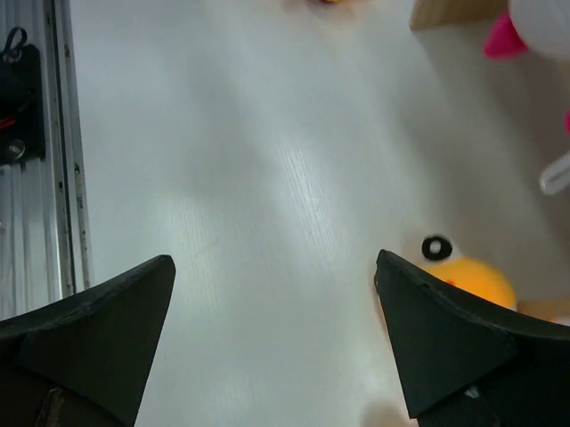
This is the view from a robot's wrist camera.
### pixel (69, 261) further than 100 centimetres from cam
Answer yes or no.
no

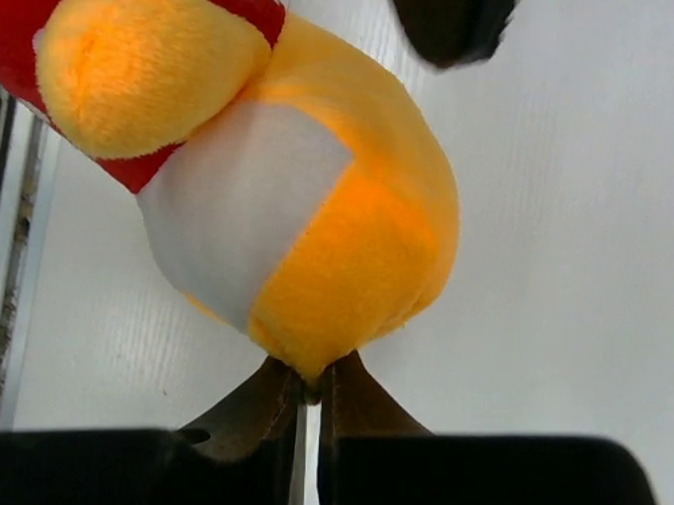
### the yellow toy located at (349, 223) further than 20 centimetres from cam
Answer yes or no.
no

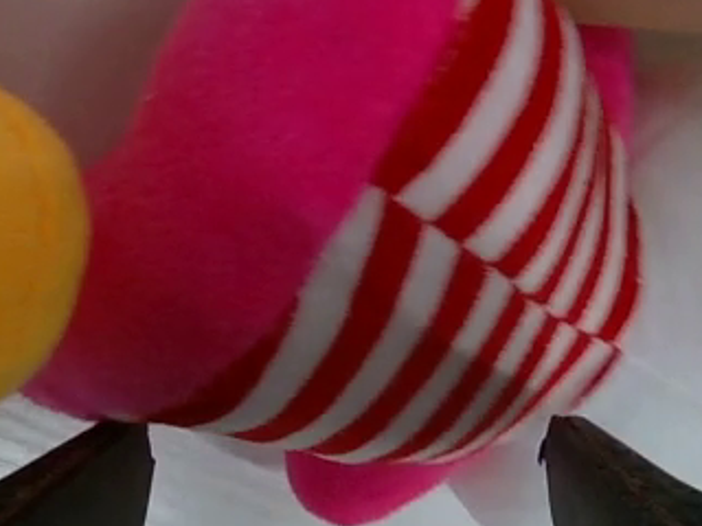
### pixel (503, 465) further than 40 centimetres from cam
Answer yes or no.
no

